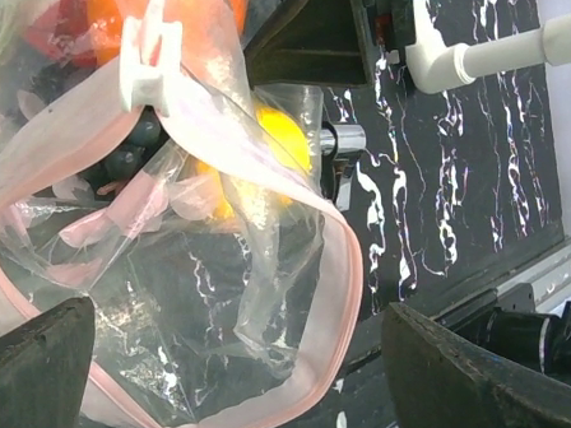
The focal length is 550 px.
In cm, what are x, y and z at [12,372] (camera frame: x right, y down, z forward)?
(-4.9, 2.8, 9.4)

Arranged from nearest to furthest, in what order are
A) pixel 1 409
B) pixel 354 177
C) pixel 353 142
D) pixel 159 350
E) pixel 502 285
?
pixel 1 409 → pixel 159 350 → pixel 353 142 → pixel 354 177 → pixel 502 285

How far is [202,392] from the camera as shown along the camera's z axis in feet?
1.07

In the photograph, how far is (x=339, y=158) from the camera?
40.4 centimetres

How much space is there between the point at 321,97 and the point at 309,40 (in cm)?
11.9

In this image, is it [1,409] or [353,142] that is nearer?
[1,409]

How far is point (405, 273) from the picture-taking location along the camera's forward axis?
0.48 meters

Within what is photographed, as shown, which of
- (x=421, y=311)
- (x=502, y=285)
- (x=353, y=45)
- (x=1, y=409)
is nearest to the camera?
(x=1, y=409)

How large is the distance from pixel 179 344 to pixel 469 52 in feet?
1.07

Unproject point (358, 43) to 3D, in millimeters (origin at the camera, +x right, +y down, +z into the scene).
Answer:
(35, -82, 275)

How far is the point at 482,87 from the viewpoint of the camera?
0.59 metres

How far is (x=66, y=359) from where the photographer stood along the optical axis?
4.87 inches

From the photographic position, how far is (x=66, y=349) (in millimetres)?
124

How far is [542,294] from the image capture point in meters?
0.68

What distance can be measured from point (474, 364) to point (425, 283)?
1.366 ft

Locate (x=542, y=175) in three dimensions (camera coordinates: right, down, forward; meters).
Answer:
(0.308, -0.046, 0.689)

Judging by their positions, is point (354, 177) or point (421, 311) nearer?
point (354, 177)

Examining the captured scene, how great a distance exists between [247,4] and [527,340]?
392 millimetres

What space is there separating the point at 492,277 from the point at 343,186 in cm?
25.2

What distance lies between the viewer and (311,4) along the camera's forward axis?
26.7 cm

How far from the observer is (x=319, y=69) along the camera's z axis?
0.998 feet

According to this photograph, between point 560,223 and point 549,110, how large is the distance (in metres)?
0.14

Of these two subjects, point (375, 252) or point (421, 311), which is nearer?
point (375, 252)
